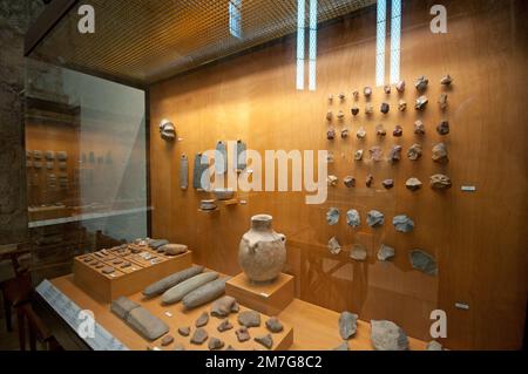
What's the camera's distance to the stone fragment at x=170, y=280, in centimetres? 98.9 centimetres
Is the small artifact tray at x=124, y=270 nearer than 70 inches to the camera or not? Yes
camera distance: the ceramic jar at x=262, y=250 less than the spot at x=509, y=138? No
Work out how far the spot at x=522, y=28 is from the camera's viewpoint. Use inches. 24.0 inches
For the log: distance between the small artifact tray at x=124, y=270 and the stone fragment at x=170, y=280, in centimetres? 15.7 centimetres
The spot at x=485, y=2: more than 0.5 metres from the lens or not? Yes
